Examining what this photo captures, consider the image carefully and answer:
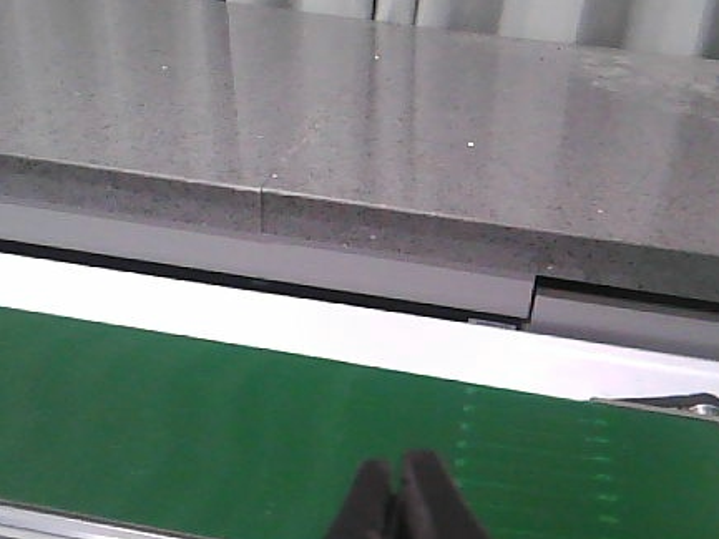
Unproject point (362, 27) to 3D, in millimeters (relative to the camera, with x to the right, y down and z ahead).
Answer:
(5, -334, 1143)

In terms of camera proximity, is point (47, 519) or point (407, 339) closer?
point (47, 519)

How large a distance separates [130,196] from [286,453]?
0.328 m

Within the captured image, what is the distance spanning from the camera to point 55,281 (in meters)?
0.685

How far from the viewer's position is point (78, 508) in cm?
38.2

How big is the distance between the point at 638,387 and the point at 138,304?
15.53 inches

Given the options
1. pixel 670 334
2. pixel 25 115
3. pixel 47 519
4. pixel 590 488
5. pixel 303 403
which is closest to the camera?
pixel 47 519

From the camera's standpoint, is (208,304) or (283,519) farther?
(208,304)

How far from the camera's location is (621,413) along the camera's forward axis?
1.506 ft

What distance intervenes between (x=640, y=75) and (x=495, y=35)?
0.743ft

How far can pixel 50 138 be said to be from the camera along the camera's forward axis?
706mm

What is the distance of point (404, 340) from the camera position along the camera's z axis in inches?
25.23

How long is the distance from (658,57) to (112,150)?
0.757 m

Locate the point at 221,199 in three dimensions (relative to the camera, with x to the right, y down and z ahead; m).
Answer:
(-0.109, -0.055, 0.654)

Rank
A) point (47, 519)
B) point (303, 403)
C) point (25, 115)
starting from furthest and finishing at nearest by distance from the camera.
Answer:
point (25, 115) > point (303, 403) > point (47, 519)

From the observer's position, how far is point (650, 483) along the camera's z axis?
413mm

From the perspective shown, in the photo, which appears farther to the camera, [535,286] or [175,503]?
[535,286]

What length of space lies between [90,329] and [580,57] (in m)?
0.795

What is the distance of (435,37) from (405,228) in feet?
1.877

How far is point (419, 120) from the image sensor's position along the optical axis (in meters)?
0.815

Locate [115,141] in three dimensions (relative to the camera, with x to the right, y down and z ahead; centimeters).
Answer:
(-20.6, -10.8, 70.9)

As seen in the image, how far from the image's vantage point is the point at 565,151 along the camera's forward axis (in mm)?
759

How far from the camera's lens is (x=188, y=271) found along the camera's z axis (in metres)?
0.705
